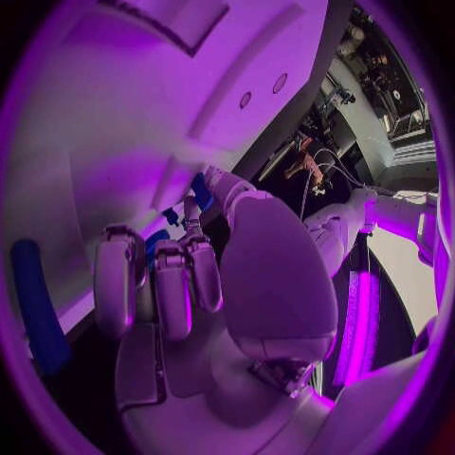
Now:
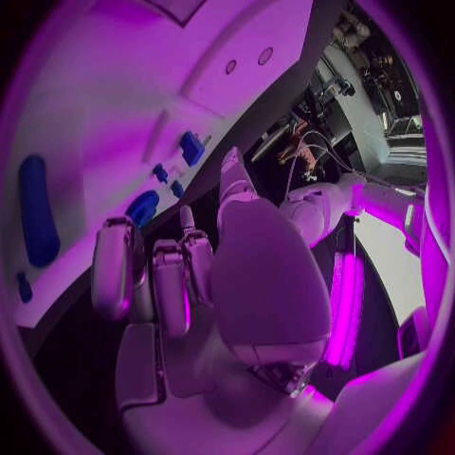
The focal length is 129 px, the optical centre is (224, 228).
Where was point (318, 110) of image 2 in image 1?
[325, 126]
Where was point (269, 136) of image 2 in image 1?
[275, 155]
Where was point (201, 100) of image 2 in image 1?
[213, 140]
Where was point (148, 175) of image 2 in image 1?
[158, 219]
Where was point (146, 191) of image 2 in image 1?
[157, 231]
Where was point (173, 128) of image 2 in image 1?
[184, 172]
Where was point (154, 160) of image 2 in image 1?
[164, 205]
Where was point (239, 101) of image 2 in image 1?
[251, 133]
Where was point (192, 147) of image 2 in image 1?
[205, 191]
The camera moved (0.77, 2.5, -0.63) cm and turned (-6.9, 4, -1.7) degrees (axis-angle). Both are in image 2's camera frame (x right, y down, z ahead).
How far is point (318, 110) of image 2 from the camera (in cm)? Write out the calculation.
Same point in image 1: (325, 126)
Lens distortion: too large to triangulate
Depth by eye ≈ 35.6 cm
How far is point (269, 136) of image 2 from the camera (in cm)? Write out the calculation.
Same point in image 1: (275, 155)
Lens distortion: too large to triangulate
Depth by eye ≈ 131.1 cm
